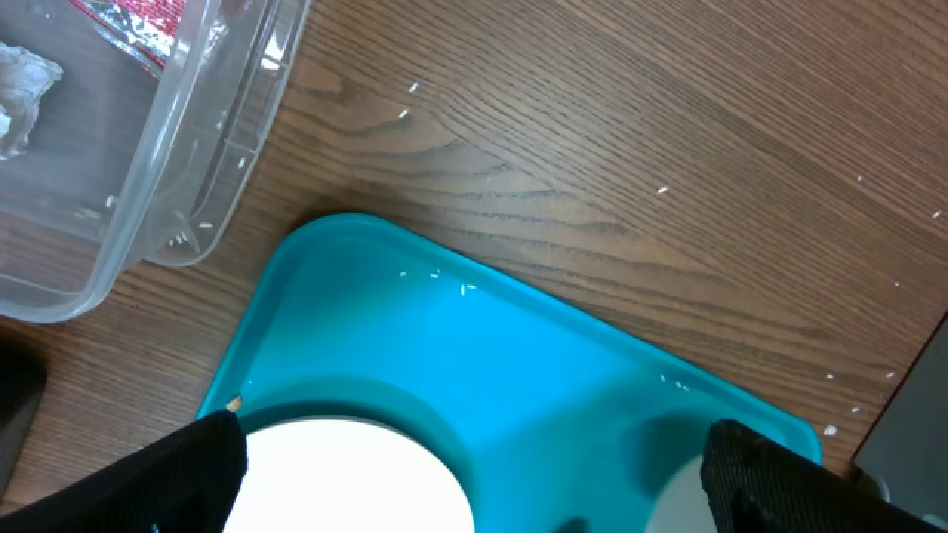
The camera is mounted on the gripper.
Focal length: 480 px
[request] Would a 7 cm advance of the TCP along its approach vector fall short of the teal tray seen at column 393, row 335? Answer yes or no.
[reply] Yes
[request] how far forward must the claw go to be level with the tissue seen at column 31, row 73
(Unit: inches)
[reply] About 6.5 in along the axis.
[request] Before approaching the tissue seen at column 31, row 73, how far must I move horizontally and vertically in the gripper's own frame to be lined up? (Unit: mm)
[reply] The alignment correction needed for the tissue seen at column 31, row 73 in the gripper's own frame is 203 mm to the left and 56 mm up.
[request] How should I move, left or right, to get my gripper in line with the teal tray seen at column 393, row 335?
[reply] Left, that's it.
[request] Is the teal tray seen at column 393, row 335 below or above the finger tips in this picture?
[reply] The teal tray seen at column 393, row 335 appears above the finger tips in the picture.
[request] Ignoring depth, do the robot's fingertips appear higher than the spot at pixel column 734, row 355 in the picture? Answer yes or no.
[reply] No.
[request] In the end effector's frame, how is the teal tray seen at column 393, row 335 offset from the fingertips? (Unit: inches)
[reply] Shift 1.9 in to the left, 3.5 in down and 6.7 in forward.
